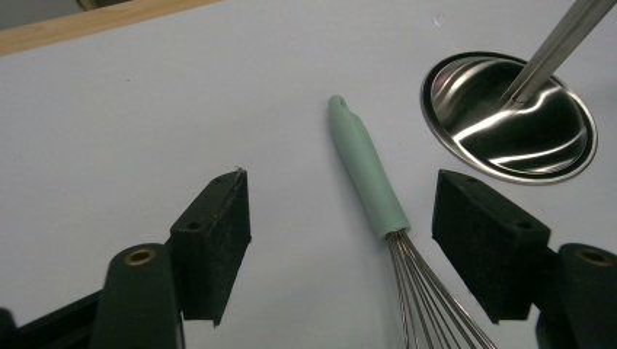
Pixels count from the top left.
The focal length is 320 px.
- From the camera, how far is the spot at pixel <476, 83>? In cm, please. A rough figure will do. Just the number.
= 28
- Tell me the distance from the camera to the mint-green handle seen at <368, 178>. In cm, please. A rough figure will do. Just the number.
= 21
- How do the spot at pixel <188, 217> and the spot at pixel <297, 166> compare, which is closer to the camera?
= spot at pixel <188, 217>
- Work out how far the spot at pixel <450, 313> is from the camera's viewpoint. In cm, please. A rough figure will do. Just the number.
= 18
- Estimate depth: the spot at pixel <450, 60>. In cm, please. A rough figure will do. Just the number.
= 30
